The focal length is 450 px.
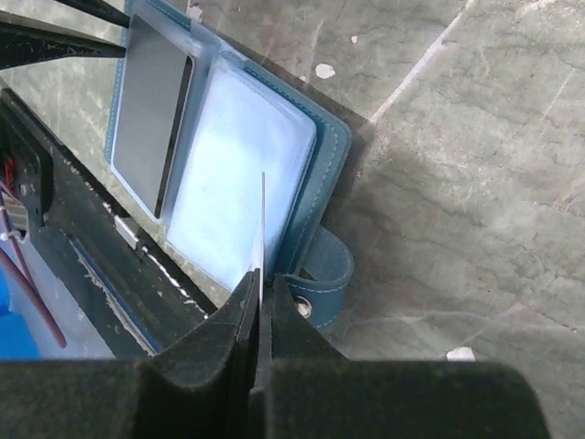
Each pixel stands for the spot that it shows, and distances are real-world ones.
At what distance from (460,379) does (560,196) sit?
4.05 inches

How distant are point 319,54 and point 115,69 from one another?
0.474 feet

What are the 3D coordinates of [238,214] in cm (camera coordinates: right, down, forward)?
(-2.3, -0.2, 19.1)

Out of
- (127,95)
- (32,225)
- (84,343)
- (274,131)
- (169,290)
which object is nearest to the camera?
(274,131)

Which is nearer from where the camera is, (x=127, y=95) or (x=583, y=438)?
(x=583, y=438)

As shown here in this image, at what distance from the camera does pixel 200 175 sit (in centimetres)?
20.2

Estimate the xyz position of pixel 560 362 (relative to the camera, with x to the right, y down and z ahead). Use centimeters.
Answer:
(7.4, 3.9, 12.5)

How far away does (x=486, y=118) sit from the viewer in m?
0.125

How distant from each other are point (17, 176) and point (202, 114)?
29.1 centimetres

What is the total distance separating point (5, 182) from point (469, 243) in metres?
0.427

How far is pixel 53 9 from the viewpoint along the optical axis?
0.984 ft

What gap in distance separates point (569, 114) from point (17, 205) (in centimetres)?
48.4

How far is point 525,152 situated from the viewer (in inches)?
4.73

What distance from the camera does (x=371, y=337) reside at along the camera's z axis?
16.9 cm

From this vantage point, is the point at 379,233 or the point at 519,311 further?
the point at 379,233

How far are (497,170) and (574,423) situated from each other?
74 millimetres

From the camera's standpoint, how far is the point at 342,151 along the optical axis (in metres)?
0.151

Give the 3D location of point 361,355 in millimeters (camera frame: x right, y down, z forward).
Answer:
(26, 52, 174)

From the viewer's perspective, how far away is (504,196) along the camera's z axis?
0.413ft

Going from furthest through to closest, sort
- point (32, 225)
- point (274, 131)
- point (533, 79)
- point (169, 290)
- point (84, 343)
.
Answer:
1. point (32, 225)
2. point (84, 343)
3. point (169, 290)
4. point (274, 131)
5. point (533, 79)

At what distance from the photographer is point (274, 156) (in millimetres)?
170

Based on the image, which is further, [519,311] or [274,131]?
[274,131]

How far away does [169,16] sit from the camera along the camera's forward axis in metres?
0.202
